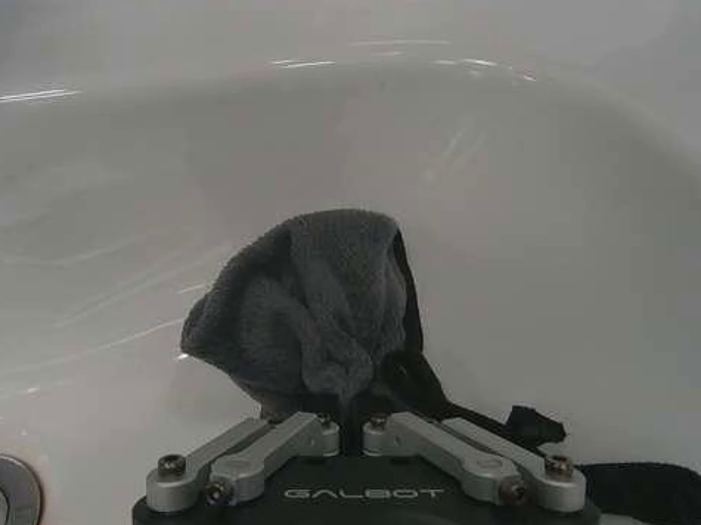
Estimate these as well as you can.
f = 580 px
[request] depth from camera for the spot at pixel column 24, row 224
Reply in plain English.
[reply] The distance from the camera to the spot at pixel column 24, row 224 is 240 millimetres.
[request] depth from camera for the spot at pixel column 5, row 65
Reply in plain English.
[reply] The distance from the camera to the spot at pixel column 5, row 65 is 220 millimetres.
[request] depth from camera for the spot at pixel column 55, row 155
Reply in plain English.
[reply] The distance from the camera to the spot at pixel column 55, row 155 is 230 millimetres.
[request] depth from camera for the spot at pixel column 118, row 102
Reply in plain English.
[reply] The distance from the camera to the spot at pixel column 118, row 102 is 228 millimetres.
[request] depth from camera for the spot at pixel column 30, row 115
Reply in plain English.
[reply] The distance from the camera to the spot at pixel column 30, row 115 is 222 millimetres.
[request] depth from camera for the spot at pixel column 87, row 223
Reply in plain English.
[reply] The distance from the camera to the spot at pixel column 87, row 223 is 249 millimetres.
